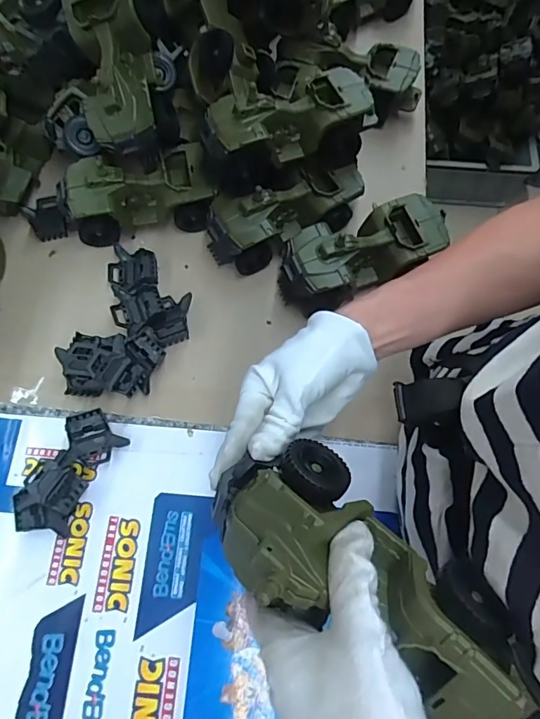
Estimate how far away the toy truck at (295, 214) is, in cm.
56.5
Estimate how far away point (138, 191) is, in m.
0.528
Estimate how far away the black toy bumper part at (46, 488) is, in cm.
48.0
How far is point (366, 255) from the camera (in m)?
0.513
